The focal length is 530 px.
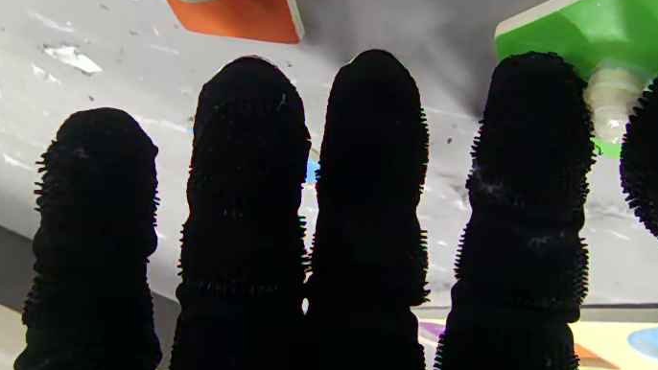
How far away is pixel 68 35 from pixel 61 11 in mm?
10

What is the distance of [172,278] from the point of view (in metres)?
0.447

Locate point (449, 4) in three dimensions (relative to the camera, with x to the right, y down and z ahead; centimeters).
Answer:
(2.2, -3.3, 9.3)

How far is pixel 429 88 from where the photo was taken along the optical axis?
11.8cm

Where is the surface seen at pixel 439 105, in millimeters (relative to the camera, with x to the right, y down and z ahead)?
(26, -19, 123)

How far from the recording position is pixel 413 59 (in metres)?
0.111

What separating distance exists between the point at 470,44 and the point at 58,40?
119mm

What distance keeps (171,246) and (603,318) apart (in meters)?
0.249

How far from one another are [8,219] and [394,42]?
438 millimetres

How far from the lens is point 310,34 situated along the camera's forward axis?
0.114 meters

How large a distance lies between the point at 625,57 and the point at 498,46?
22 mm

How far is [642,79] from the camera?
0.084 meters

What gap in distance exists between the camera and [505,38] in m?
0.093

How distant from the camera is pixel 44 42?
15.4 cm

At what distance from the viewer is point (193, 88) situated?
0.151 meters

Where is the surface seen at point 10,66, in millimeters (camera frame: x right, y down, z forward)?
(-108, -40, 177)

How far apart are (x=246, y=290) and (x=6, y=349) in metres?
0.483

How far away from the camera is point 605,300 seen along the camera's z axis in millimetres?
197
